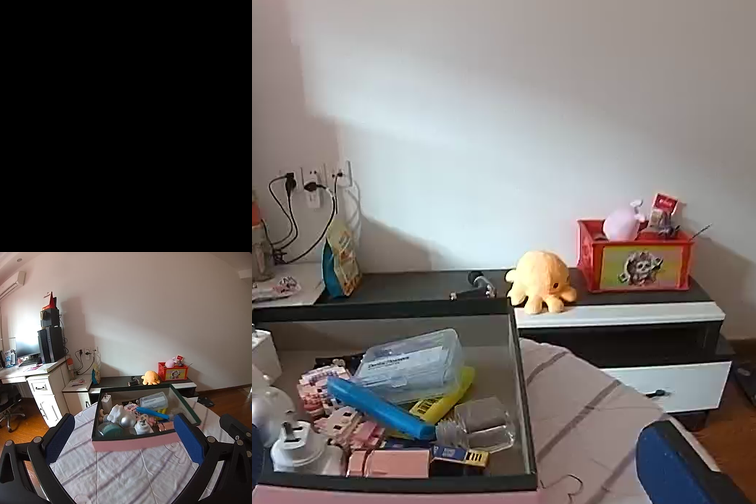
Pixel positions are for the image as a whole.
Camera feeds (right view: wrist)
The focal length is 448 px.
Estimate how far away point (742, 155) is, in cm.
121.7
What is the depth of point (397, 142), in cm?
132.7
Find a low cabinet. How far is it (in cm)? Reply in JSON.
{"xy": [621, 309], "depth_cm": 114.6}
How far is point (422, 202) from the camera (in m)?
1.400
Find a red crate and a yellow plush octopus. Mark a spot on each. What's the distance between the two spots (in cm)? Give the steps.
Red crate: pixel (636, 254), depth ≈ 119.4 cm
Yellow plush octopus: pixel (538, 277), depth ≈ 116.8 cm
Offset in the image plane ≈ 30.7 cm
Depth offset = 119.4 - 116.8 = 2.6 cm
Distance = sqrt(offset in the image plane^2 + depth offset^2) = sqrt(30.7^2 + 2.6^2) = 30.8 cm
